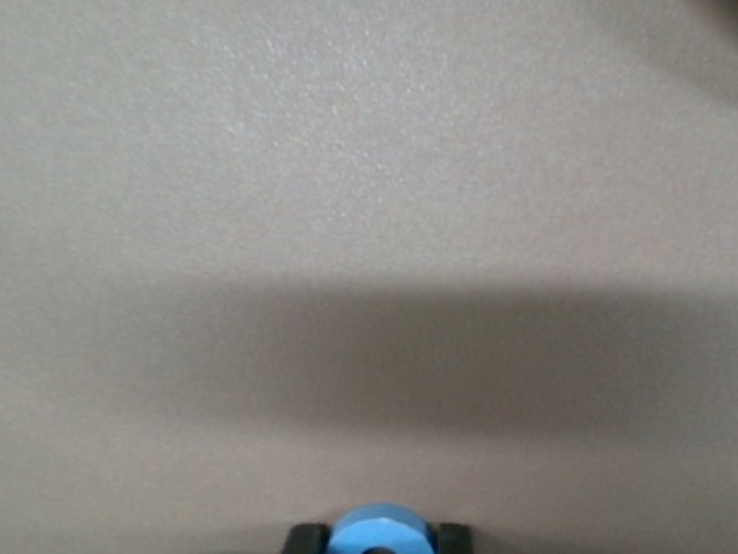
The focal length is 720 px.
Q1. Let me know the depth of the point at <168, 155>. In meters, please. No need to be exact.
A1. The point at <168, 155> sits about 0.15 meters away.

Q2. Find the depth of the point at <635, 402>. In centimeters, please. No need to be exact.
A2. I'd say 15 centimeters.

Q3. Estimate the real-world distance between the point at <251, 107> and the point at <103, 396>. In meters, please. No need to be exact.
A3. Roughly 0.07 meters in a straight line.

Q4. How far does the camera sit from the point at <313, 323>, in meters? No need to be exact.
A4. 0.15 meters from the camera.

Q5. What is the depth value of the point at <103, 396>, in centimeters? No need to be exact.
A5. Approximately 16 centimeters.

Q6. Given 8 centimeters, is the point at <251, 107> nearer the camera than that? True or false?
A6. False

